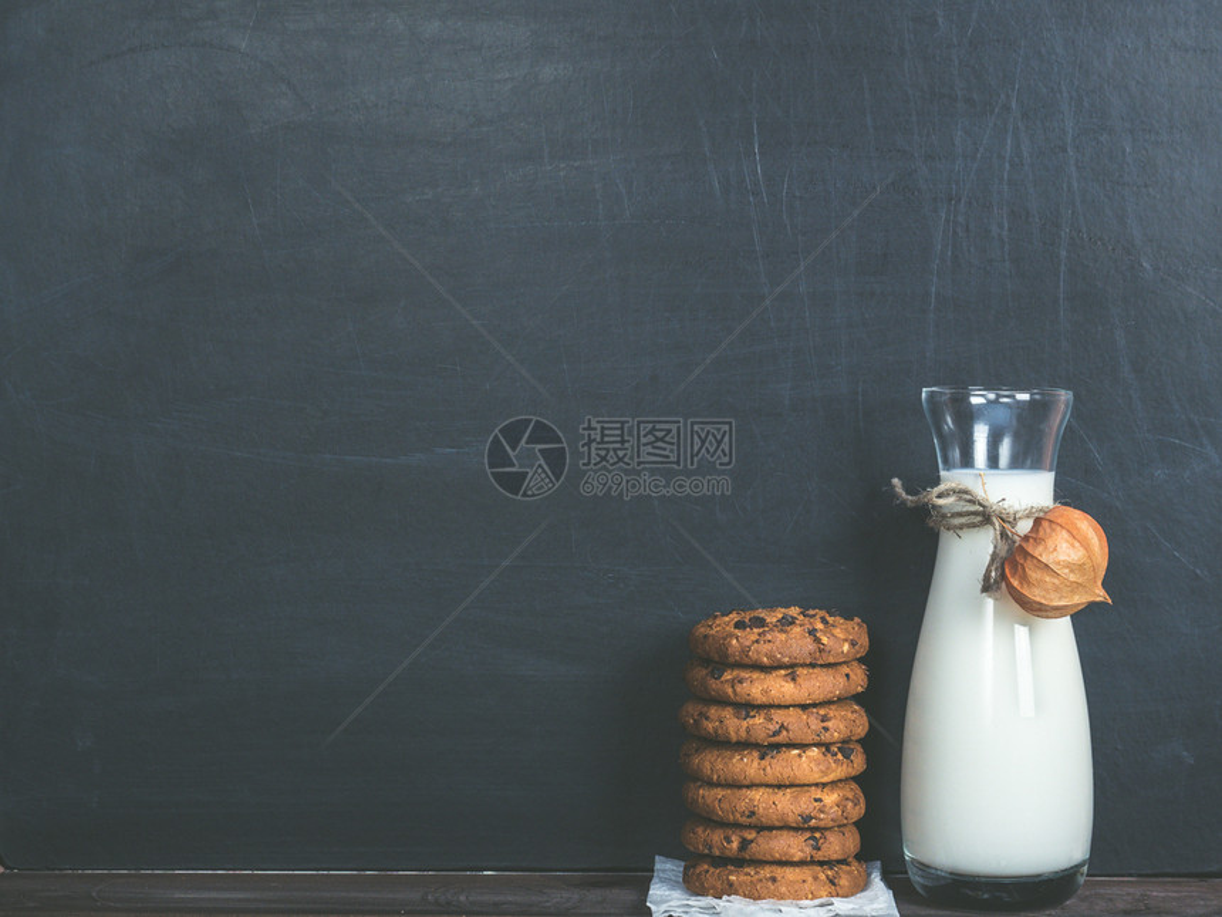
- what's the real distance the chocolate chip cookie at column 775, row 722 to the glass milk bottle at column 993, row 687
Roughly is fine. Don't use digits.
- eight centimetres
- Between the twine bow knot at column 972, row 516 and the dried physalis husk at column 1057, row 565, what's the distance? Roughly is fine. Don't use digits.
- four centimetres
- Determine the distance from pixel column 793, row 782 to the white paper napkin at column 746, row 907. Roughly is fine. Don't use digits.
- five centimetres
